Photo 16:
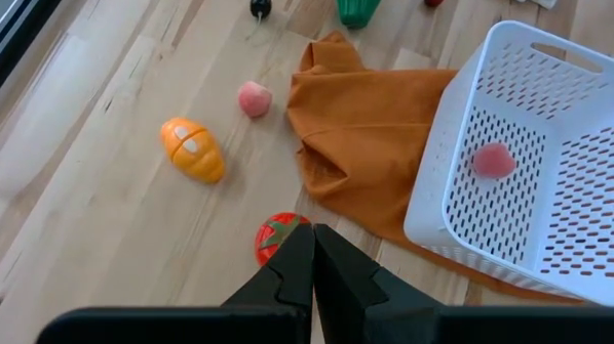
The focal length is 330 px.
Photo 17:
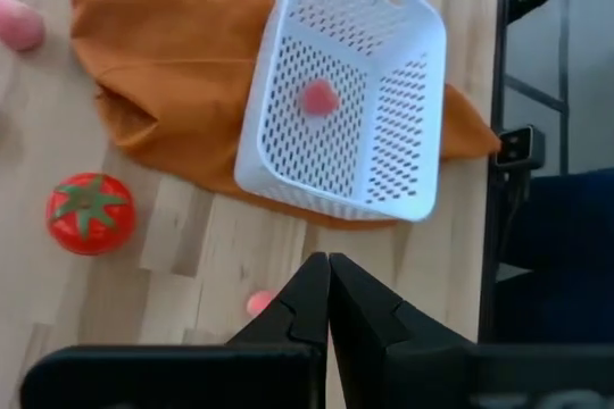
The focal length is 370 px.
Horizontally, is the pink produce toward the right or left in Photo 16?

Right

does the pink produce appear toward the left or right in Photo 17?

Left

